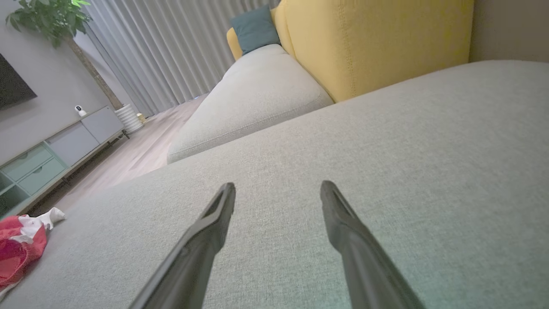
Estimate the extra distance from the camera to the surface at column 193, row 63 compared with the surface at column 486, row 19.
293.4 centimetres
Give the 3D distance separating the surface at column 143, row 130 and the surface at column 209, row 55.
153.9 centimetres
The surface at column 143, row 130 vs the surface at column 288, row 276: is the first one nearer the camera?
no
From the camera's point of view, is the surface at column 209, row 55 or the surface at column 292, row 274 farther away?
the surface at column 209, row 55
